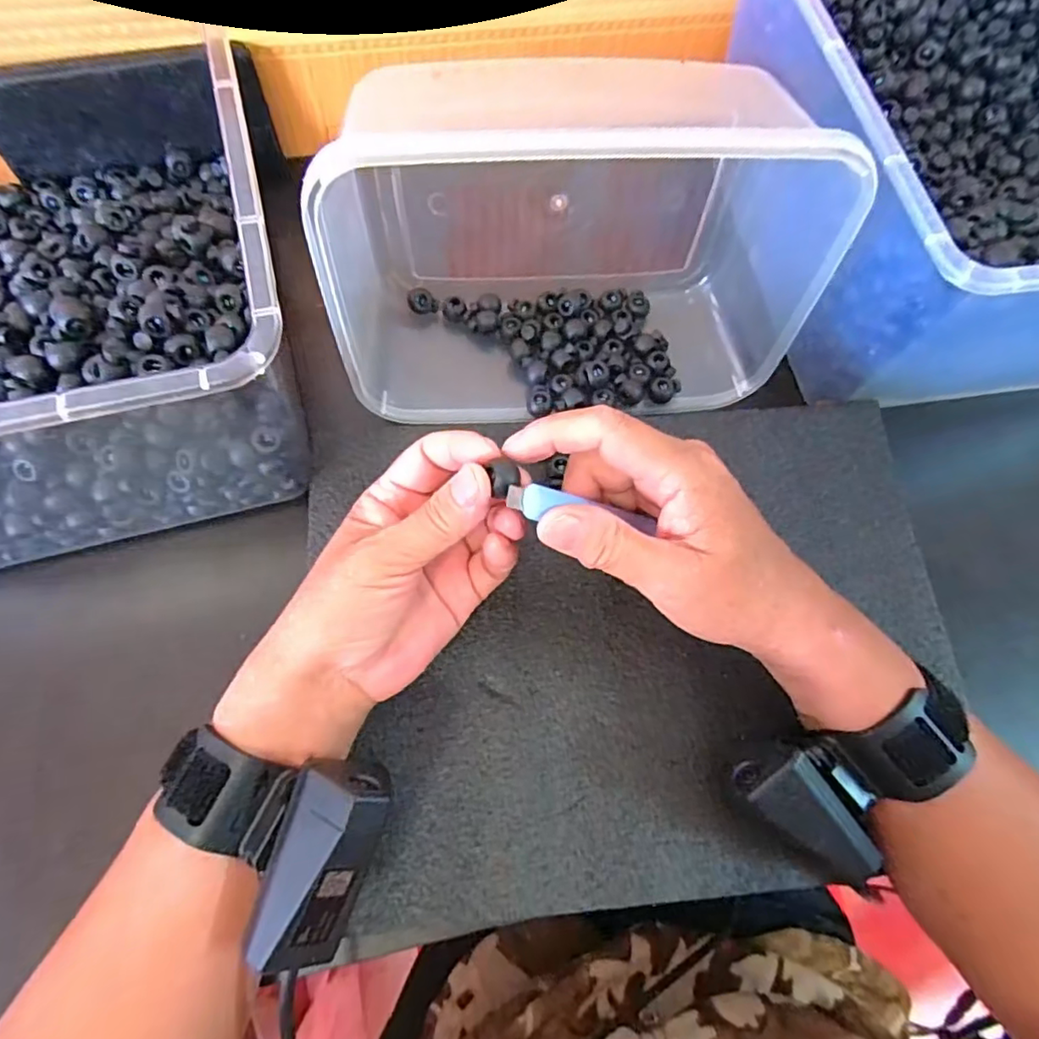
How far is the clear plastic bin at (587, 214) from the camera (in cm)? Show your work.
Edges: (301, 214), (877, 189)
Actual size: about 31.5 cm
Size in the image = sqrt((877 - 301)^2 + (214 - 189)^2) = 577 px
Focal length: about 590 px
Depth = focal length * actual size / size in the image = 590 * 31.5 / 577 = 32.2 cm
